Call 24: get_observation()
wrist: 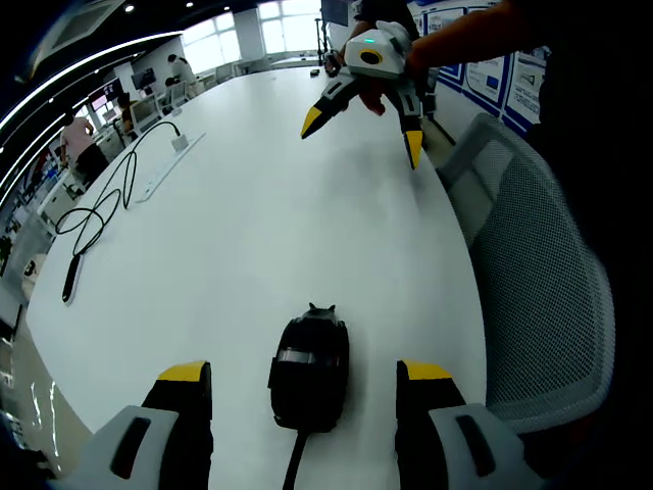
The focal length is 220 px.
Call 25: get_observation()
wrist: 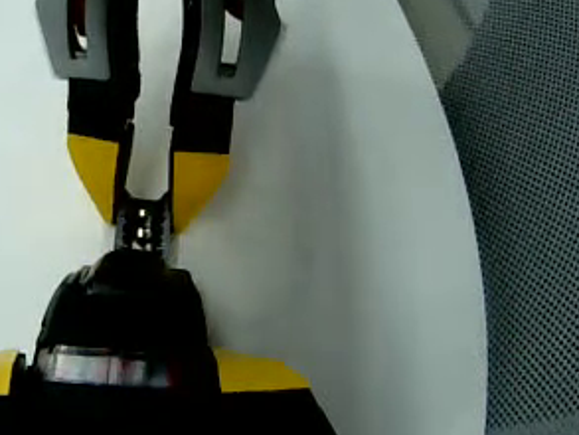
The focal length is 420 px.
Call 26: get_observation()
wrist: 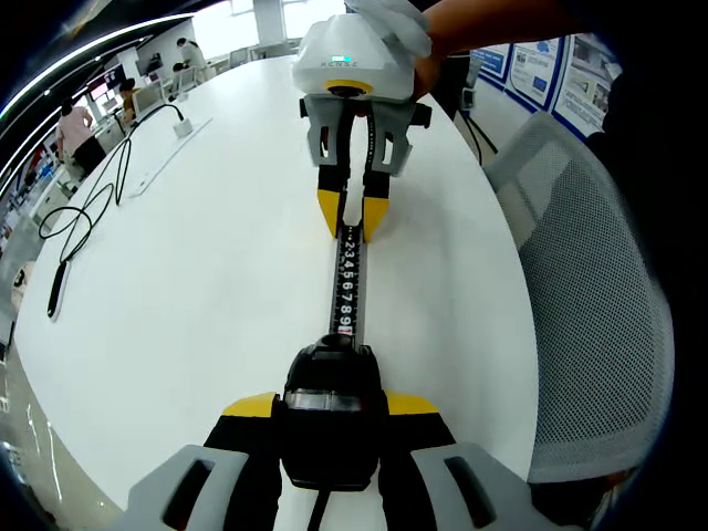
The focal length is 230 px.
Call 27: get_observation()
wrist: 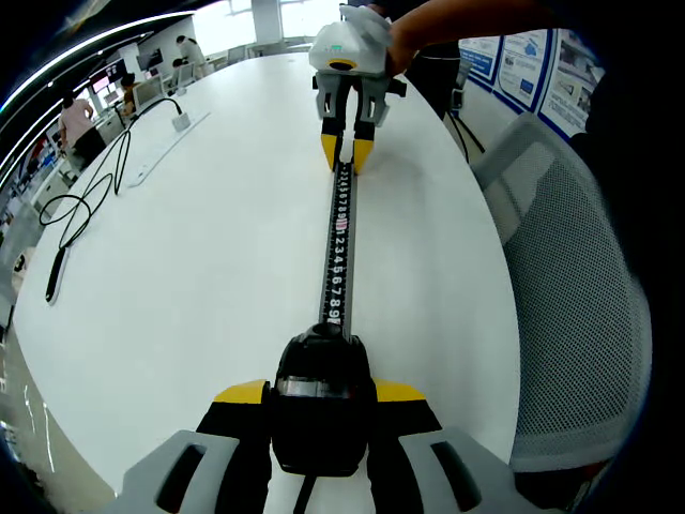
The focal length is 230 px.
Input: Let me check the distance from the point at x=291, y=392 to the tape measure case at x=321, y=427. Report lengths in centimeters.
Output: 2.0 cm.
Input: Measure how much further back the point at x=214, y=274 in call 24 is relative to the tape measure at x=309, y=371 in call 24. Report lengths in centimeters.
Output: 14.0 cm.
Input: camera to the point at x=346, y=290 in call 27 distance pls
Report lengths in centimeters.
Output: 19.3 cm.
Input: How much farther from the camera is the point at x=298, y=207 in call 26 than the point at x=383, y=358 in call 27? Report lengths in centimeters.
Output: 8.1 cm.
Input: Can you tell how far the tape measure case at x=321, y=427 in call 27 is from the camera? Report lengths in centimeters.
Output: 7.3 cm.
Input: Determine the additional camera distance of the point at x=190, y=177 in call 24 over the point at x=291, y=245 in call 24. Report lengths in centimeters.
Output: 11.4 cm.
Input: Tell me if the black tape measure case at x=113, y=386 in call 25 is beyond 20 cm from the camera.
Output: Nope.
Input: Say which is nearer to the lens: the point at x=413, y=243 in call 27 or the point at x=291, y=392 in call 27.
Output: The point at x=291, y=392 in call 27.
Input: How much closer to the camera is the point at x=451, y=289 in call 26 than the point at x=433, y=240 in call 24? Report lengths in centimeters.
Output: 4.8 cm.
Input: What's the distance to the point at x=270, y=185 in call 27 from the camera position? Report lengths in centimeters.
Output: 26.2 cm.
